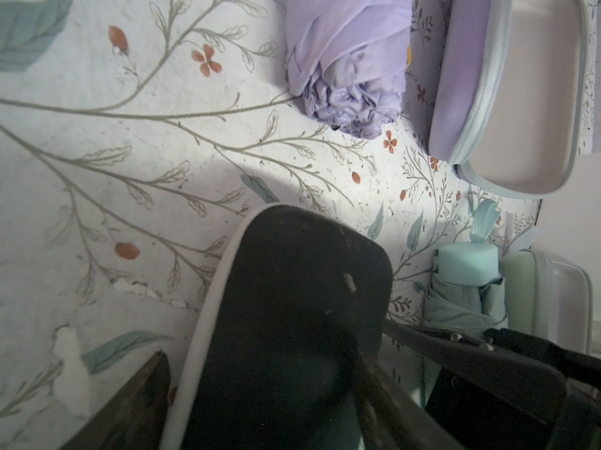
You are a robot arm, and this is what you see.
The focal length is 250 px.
[request] Which direction and how far sideways to align the fingertips with the mint umbrella seen at [467, 288]? Roughly is fine.
[reply] Right by 14 cm.
[request] The mint sleeve seen at [547, 296]: nearer than 13 cm to the end effector's fingertips? Answer yes or no.
[reply] No.
[request] Could you estimate how far the mint umbrella seen at [467, 288] is from the camera? Roughly is fine.
[reply] 18 cm.
